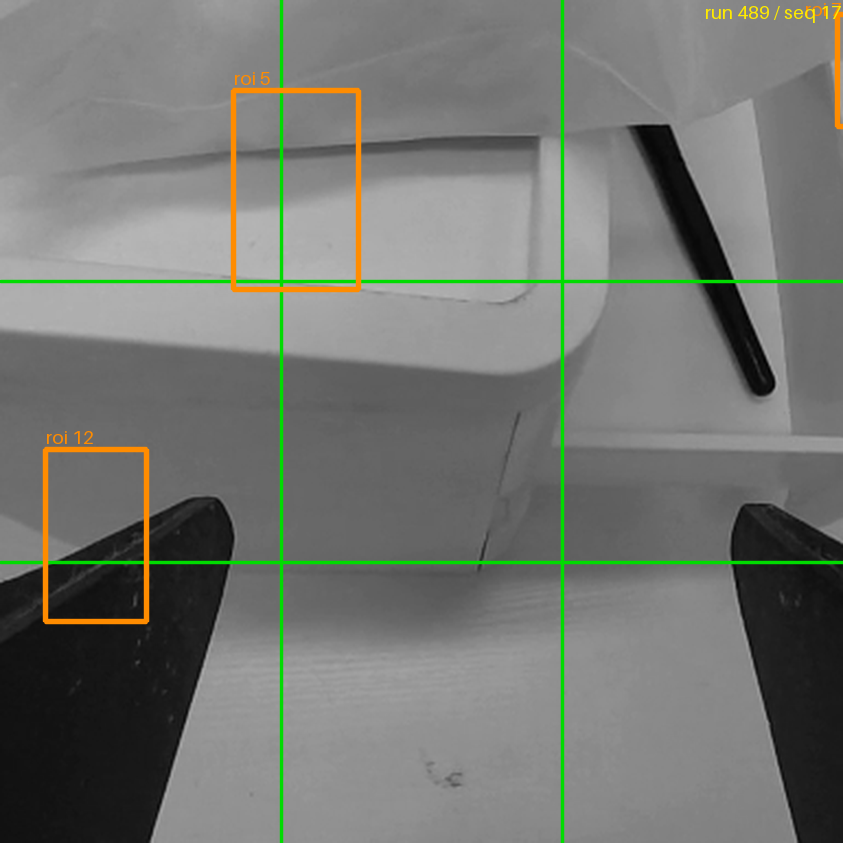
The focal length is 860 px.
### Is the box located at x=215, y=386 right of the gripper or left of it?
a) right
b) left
b

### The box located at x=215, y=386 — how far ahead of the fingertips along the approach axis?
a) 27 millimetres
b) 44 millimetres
a

